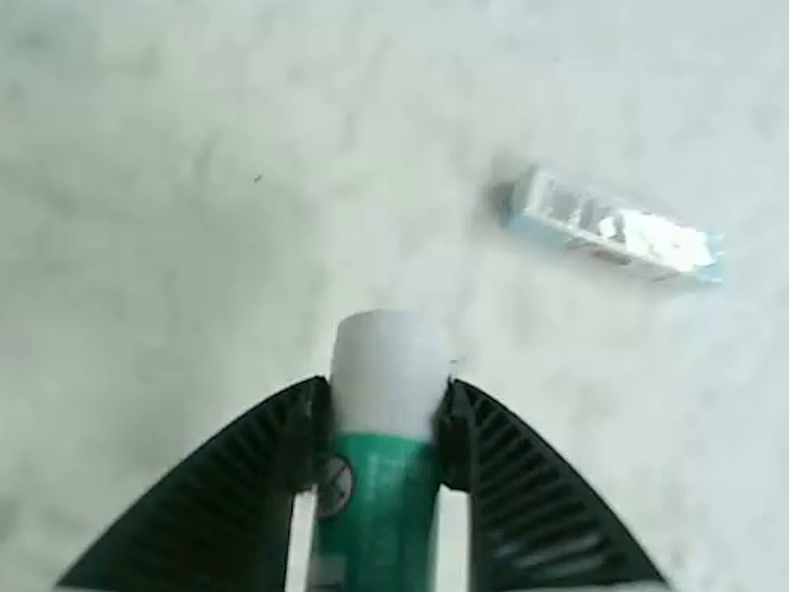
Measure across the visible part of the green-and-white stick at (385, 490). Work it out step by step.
True size ≈ 1.9 cm
Edges: (319, 486), (436, 494)
Size in pixels = √((436 − 319)² + (494 − 486)²) = 117 px
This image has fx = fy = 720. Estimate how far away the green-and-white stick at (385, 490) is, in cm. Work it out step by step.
Distance = focal length × true size / size in pixels = 720 × 1.9 / 117 = 11.7 cm
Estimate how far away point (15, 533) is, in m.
0.18
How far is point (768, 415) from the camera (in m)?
0.22
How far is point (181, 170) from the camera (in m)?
0.20
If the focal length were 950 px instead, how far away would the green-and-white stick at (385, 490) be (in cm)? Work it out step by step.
Distance = focal length × true size / size in pixels = 950 × 1.9 / 117 = 15.4 cm
